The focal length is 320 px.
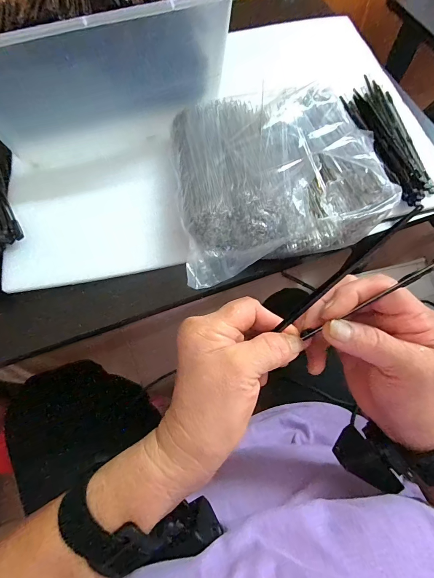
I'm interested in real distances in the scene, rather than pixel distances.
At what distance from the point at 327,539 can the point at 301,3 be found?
762 millimetres

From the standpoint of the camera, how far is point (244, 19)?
60.1cm

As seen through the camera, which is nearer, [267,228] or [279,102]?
[267,228]

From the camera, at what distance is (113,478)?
0.641 feet

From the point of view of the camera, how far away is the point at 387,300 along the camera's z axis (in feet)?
0.71

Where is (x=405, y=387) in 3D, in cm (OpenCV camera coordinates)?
(12.5, 6.6, 20.7)

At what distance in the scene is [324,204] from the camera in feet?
1.07

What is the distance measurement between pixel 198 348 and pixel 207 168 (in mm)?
212

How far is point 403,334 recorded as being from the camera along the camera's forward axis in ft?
0.70

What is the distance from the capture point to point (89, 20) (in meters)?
0.28

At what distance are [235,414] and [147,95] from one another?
380 millimetres

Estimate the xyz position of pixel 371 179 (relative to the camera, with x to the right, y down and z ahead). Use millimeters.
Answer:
(154, -109, 318)

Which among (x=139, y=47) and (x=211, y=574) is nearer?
(x=211, y=574)

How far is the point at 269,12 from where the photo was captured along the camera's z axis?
589 mm

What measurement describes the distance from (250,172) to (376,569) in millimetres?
320

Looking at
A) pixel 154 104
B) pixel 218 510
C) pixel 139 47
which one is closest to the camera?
pixel 218 510

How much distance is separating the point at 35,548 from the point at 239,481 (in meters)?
0.17

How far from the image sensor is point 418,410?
209mm

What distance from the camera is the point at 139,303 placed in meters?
0.40

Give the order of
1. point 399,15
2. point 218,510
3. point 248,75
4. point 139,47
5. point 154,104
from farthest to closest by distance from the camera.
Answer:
point 399,15, point 248,75, point 154,104, point 139,47, point 218,510

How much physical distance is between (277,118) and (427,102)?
0.43 meters

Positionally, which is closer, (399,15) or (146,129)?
(146,129)

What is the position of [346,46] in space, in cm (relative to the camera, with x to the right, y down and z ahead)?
(19.8, -36.8, 49.1)
